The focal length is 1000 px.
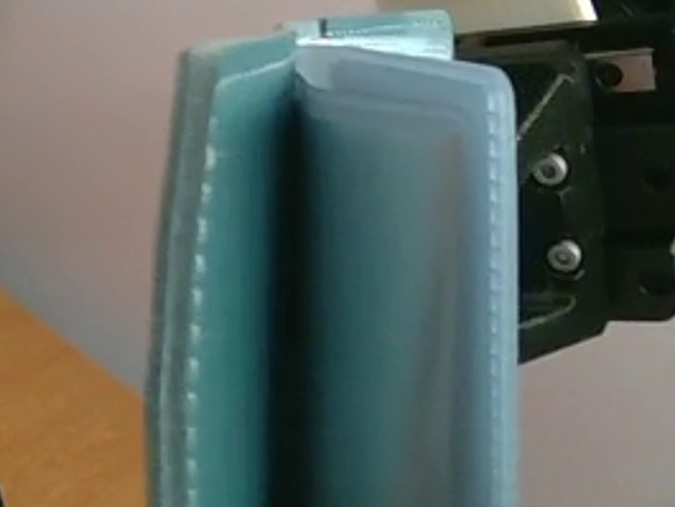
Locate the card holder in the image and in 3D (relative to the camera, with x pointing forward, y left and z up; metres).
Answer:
[393, 414], at (0.091, -0.005, -0.014)

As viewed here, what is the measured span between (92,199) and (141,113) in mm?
94

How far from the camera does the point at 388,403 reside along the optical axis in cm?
9.0

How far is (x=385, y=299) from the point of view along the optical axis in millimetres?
88

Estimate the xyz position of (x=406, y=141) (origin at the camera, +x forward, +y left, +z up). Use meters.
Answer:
(0.084, -0.006, 0.010)

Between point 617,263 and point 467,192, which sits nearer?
point 467,192

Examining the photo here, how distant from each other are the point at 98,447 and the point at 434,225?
0.743m

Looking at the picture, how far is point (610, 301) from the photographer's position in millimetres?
231

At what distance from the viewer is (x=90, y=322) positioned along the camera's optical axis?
92.7cm

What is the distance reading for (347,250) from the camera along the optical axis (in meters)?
0.089

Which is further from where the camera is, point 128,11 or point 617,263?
point 128,11

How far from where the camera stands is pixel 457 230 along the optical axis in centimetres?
8.4

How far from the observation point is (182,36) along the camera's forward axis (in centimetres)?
85.9

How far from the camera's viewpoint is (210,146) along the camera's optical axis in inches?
3.14

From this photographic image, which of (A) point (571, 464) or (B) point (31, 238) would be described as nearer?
(A) point (571, 464)

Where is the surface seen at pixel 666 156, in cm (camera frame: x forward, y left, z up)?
(22.5, -7.5, 2.2)

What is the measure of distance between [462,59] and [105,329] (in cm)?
75.3

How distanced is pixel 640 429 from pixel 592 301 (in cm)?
62.0
